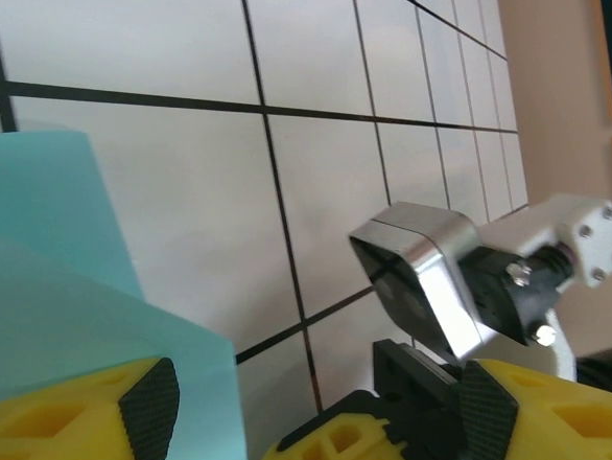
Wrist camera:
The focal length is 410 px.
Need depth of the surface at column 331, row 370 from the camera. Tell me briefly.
The depth of the surface at column 331, row 370 is 8.0 inches.
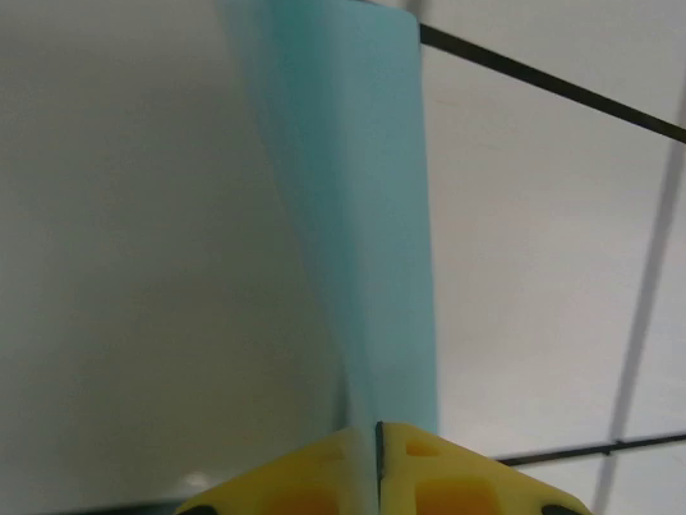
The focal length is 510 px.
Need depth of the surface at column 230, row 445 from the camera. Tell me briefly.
The depth of the surface at column 230, row 445 is 3.9 inches.
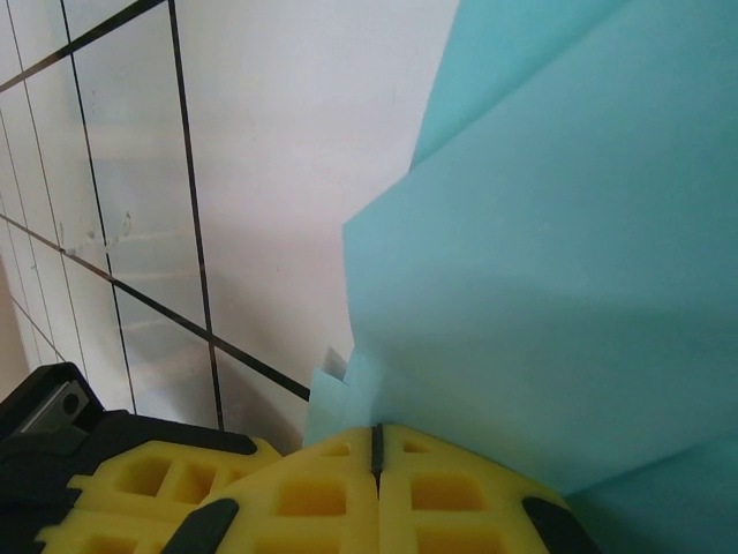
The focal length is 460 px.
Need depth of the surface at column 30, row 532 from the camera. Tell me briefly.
The depth of the surface at column 30, row 532 is 3.6 inches.
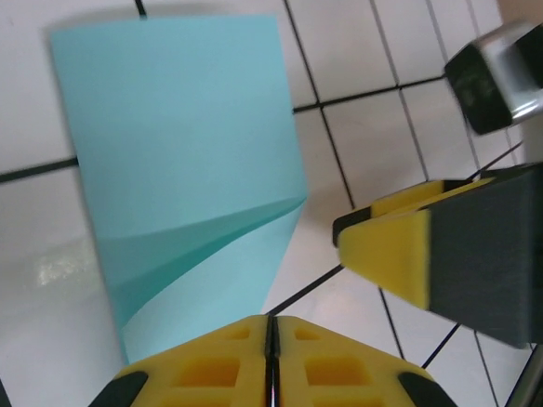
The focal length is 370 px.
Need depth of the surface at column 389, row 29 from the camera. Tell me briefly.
The depth of the surface at column 389, row 29 is 11.9 inches.
